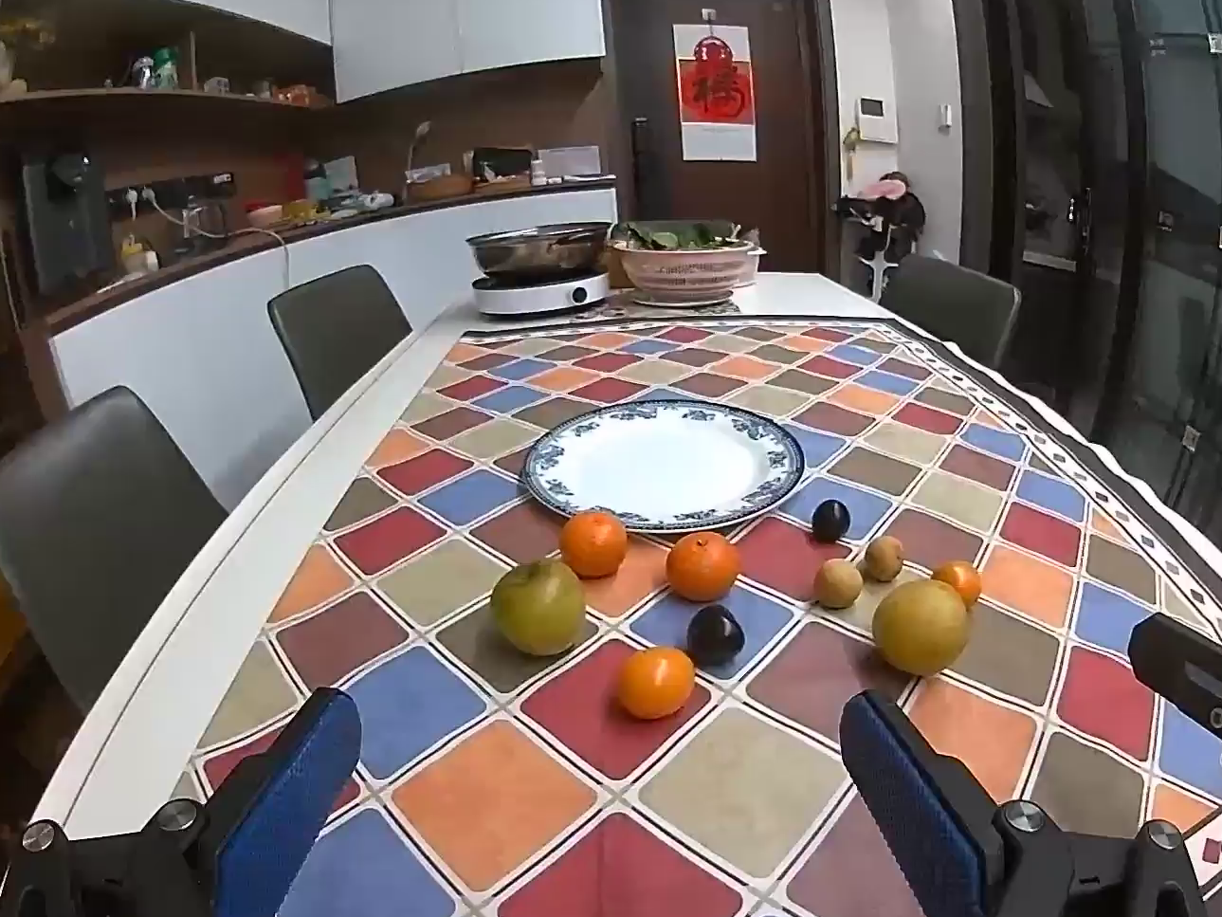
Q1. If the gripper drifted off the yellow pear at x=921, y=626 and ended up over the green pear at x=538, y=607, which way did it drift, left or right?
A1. left

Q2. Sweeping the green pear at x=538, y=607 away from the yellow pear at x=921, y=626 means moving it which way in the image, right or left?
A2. left

